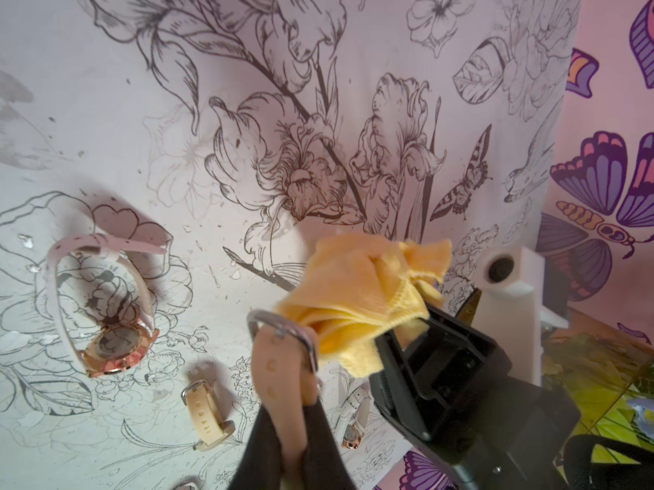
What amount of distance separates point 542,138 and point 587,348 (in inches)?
9.80

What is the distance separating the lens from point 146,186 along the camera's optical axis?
13.0 cm

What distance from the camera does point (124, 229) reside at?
0.434ft

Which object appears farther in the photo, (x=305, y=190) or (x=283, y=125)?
(x=305, y=190)

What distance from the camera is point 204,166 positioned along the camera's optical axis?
0.469 feet

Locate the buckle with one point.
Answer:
(282,329)

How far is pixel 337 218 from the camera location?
0.717 ft

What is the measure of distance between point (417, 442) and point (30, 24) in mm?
255

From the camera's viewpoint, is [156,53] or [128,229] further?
[128,229]

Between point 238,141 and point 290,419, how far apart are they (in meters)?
0.130

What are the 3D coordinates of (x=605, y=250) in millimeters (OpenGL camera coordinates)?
(415, -8, -473)

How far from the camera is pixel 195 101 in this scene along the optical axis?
128 mm

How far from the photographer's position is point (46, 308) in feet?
0.413

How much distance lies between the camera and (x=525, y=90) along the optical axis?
28.9 centimetres

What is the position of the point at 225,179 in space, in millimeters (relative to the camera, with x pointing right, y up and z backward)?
(-60, 36, -153)

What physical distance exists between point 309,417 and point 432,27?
22.8 cm

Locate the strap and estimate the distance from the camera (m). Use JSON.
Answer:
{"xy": [283, 381], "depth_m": 0.075}

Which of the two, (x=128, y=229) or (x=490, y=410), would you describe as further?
(x=490, y=410)

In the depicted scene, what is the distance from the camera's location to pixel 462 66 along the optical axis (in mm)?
226
